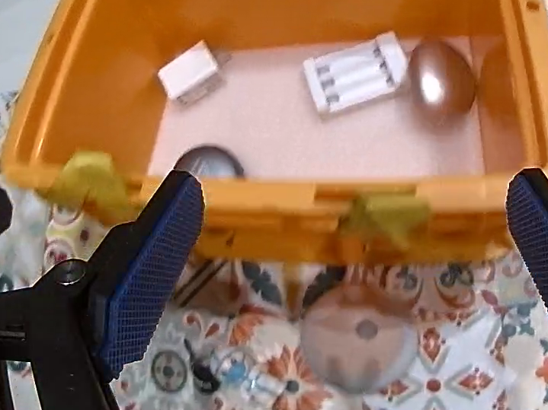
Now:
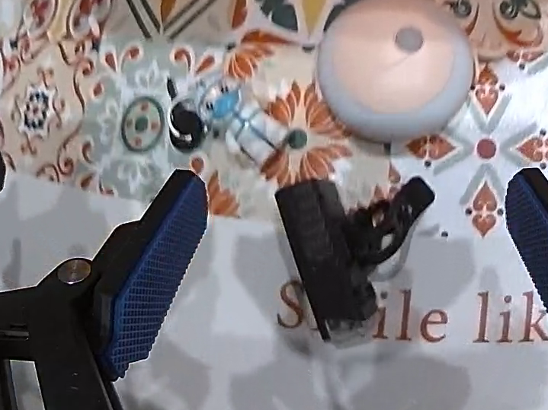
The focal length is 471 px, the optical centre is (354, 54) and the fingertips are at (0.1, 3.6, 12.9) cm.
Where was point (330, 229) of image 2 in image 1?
out of view
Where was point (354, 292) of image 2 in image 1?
out of view
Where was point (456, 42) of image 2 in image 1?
[403, 325]
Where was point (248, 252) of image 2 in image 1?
out of view
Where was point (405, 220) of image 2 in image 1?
out of view
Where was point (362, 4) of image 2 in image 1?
[329, 297]
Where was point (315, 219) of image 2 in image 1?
out of view
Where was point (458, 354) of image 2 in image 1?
out of view
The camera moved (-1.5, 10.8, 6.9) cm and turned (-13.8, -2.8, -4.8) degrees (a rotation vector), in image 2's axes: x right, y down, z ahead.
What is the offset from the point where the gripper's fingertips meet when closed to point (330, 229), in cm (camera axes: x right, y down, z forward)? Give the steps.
In image 1: out of view, so can't triangulate
Depth by eye ≈ 18.5 cm
Right of the camera ≈ -1.0 cm
Down from the camera ≈ 7.3 cm
Offset = (right, down, depth) − fingertips = (-1.0, 7.3, 18.5) − (0.1, 3.6, 12.9) = (-1.1, 3.7, 5.6) cm
Would closing now pinch that exact spot? no
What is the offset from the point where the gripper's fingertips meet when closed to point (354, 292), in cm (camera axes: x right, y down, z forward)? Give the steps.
In image 1: out of view, so can't triangulate
Depth by eye ≈ 17.6 cm
Right of the camera ≈ 0.0 cm
Down from the camera ≈ 9.8 cm
Offset = (right, down, depth) − fingertips = (0.0, 9.8, 17.6) − (0.1, 3.6, 12.9) = (-0.1, 6.2, 4.7) cm
Would closing now pinch that exact spot? no
